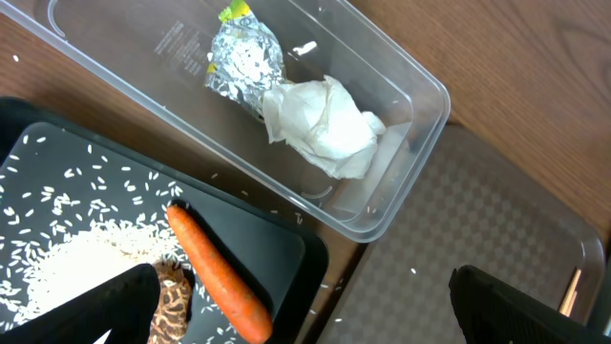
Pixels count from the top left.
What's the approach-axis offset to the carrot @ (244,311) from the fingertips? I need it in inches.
around 4.2 in

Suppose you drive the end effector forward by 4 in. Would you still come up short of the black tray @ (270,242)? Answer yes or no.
yes

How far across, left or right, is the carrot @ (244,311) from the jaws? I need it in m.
left by 0.051 m

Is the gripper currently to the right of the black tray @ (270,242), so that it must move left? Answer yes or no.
yes

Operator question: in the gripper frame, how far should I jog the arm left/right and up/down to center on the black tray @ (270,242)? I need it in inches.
left by 1.3 in, down by 4.4 in

